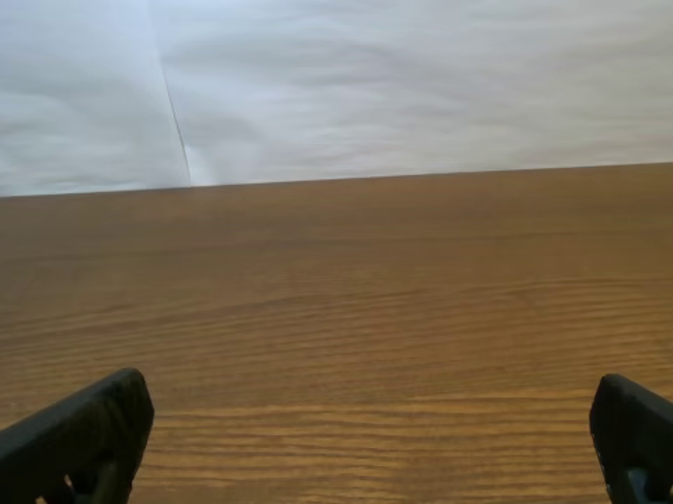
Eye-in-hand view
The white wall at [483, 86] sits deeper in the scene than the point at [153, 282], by 108 millimetres.
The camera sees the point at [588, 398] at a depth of 299 millimetres.
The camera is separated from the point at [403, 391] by 320 millimetres.
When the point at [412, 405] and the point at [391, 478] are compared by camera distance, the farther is the point at [412, 405].
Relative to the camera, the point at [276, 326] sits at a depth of 391 millimetres.
